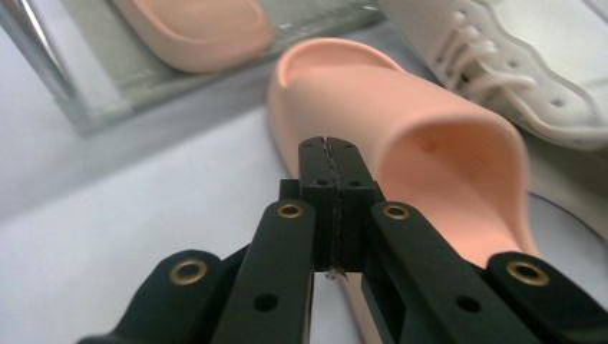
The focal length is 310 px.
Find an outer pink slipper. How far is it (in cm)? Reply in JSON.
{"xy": [205, 35], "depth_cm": 20.5}
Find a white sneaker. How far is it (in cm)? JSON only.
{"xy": [514, 53], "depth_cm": 16.5}
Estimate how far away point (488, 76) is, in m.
0.174
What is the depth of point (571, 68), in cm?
15.0
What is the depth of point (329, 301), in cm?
15.7
